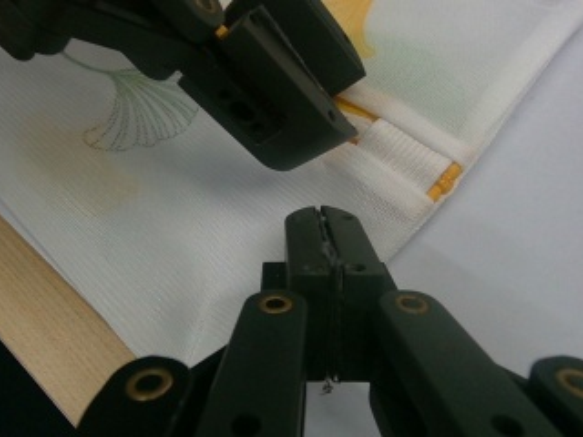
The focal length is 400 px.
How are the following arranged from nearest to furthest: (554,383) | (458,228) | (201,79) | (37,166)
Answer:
1. (554,383)
2. (201,79)
3. (458,228)
4. (37,166)

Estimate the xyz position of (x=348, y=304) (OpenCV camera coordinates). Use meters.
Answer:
(0.009, 0.014, 0.063)

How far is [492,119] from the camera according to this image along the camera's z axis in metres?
0.12

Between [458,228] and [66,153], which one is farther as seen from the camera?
[66,153]

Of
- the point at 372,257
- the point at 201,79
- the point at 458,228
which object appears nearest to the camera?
the point at 372,257

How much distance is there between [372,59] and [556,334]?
0.10 meters

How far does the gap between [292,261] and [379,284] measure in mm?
16

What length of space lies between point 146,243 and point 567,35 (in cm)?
14.8

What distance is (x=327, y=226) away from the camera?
0.277 ft

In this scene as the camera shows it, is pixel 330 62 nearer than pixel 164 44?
No

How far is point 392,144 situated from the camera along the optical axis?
116 millimetres

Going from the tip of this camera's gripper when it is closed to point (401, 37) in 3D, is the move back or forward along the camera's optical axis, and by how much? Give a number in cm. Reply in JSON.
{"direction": "forward", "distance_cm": 2.1}

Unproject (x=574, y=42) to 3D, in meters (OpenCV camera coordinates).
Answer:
(0.091, -0.057, 0.128)

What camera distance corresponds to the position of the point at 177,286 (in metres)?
0.11

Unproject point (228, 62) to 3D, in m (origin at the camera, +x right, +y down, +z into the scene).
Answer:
(-0.015, -0.036, 0.091)

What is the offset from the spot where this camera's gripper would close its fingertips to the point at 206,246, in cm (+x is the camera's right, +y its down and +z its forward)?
(-3.2, 0.2, 0.3)

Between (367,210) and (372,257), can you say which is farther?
(367,210)

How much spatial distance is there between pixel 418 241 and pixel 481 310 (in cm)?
2.4

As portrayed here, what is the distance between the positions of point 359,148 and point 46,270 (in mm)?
107

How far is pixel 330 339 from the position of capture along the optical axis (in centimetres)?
6.5

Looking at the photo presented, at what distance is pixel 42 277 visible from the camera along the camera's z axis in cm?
12.6

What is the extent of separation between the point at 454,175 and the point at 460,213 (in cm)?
1.1

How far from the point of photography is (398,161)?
0.12 metres

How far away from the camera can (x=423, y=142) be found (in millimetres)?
115

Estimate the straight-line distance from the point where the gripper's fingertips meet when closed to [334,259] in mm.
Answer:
44

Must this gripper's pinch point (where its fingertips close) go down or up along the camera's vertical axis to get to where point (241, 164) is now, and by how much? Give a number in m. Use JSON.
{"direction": "up", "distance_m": 0.023}

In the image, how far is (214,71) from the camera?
0.09 meters
